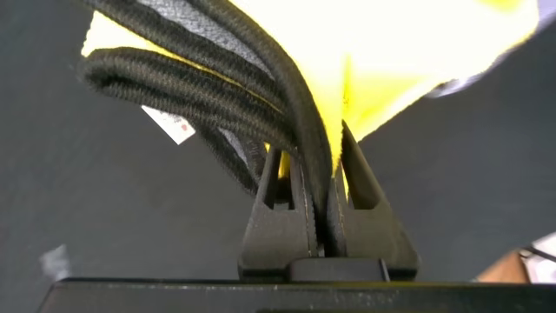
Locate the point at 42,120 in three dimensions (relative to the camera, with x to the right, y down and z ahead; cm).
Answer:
(-17.5, -2.6, 21.1)

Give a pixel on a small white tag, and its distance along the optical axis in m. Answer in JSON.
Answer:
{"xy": [178, 126], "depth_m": 0.222}

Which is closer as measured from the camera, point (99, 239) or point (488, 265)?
point (99, 239)

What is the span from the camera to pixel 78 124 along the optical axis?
21.4cm

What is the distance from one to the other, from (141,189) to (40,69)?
0.377 feet

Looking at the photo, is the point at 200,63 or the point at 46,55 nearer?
the point at 200,63

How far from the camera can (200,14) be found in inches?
3.58

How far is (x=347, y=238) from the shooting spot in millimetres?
72

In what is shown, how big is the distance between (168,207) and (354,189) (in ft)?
0.589

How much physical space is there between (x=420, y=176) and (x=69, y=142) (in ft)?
0.956

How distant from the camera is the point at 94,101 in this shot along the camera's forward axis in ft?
0.700

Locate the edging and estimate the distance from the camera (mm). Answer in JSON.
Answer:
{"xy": [200, 78], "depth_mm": 92}

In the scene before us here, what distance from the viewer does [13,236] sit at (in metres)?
0.218

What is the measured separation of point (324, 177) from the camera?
84 mm

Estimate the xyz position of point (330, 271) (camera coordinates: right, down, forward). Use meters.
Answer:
(0.013, 0.026, 0.062)

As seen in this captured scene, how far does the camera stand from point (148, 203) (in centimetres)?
22.6

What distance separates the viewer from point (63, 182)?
218 mm
